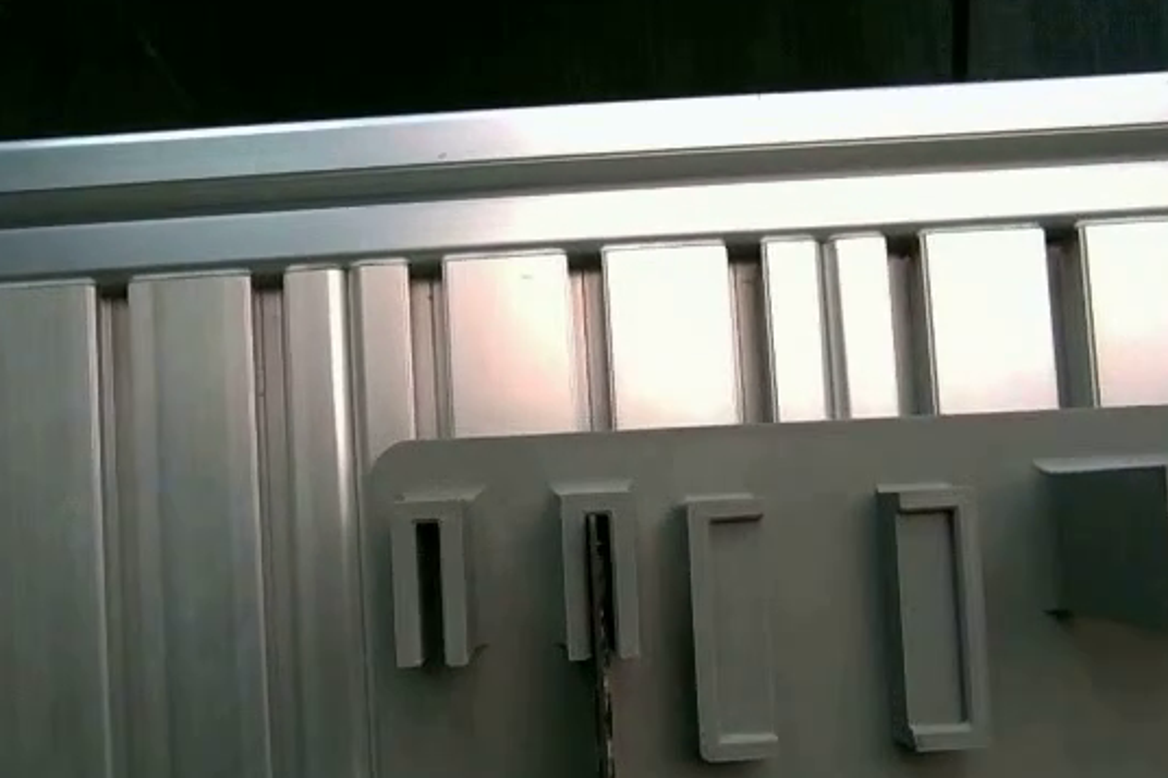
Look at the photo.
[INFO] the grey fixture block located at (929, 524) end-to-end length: 0.059 metres
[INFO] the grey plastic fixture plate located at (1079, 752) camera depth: 0.203 metres
